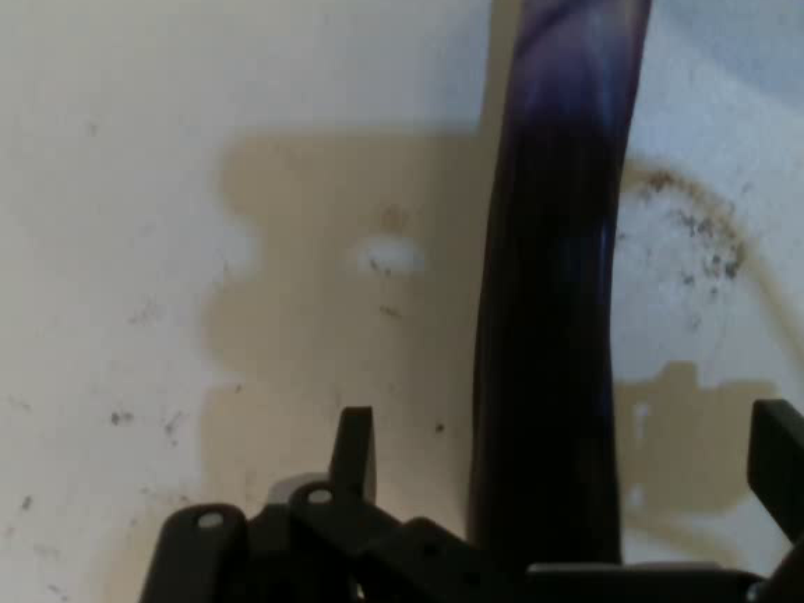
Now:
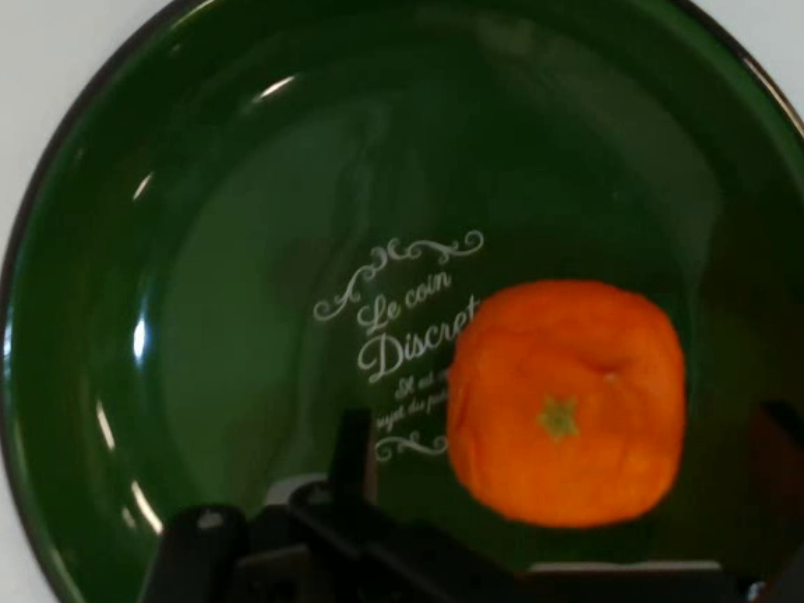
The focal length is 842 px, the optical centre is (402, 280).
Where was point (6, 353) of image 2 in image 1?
out of view
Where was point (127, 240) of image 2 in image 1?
out of view
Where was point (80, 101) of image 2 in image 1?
out of view
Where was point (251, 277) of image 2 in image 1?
out of view
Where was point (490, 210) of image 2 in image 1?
out of view
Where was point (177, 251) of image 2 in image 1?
out of view
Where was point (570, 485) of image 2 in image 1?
out of view
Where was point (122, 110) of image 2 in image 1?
out of view
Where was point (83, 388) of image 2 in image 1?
out of view
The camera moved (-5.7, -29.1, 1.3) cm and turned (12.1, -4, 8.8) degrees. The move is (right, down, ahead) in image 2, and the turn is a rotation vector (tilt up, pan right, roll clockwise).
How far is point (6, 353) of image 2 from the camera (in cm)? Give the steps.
Match in image 1: out of view, so can't triangulate
Depth by eye ≈ 23.3 cm
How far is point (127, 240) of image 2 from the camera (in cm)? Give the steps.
Match in image 1: out of view, so can't triangulate
Depth by eye ≈ 24.9 cm
